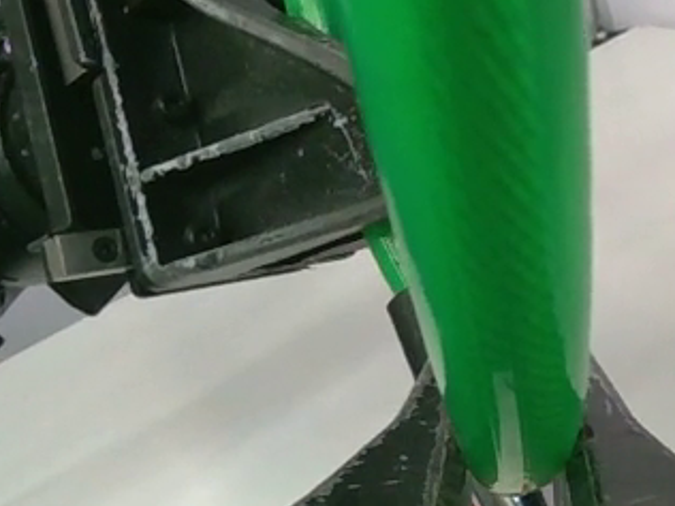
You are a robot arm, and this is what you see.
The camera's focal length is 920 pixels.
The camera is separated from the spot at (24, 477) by 58.5 centimeters.
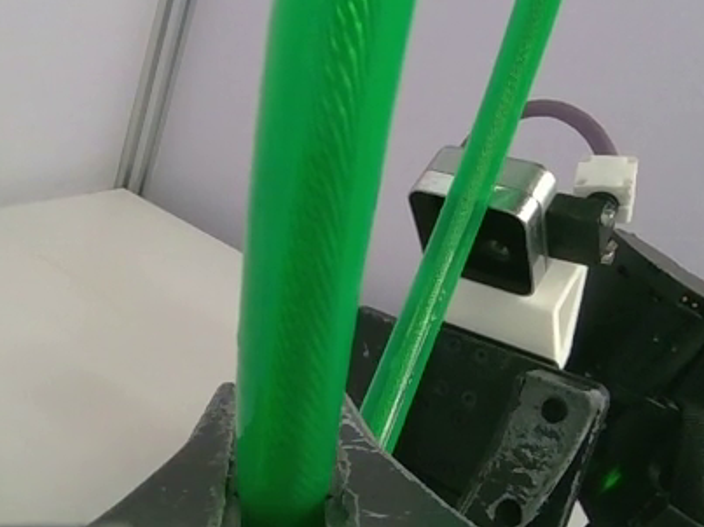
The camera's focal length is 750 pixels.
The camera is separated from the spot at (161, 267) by 74.2 centimeters.
